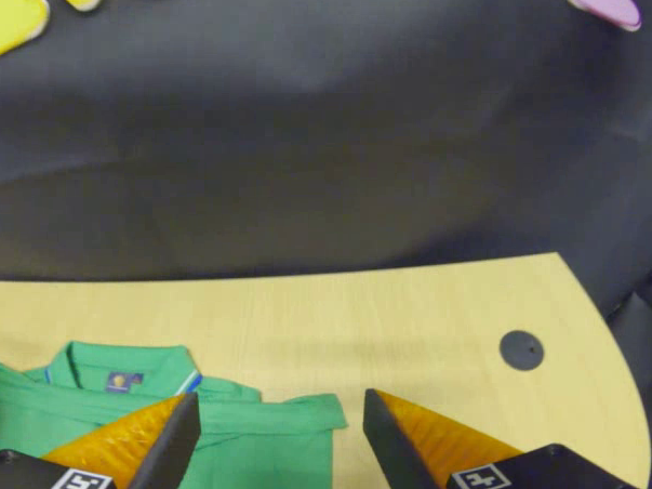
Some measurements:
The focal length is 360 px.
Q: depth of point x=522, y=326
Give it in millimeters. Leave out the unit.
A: 335
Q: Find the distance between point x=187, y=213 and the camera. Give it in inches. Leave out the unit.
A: 13.2
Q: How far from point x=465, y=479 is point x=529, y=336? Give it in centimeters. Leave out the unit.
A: 31.9
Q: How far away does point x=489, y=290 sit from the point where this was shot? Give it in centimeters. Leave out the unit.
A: 38.3
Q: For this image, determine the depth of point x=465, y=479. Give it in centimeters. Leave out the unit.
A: 6.6
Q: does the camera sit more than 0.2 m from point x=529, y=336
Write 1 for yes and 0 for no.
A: 1
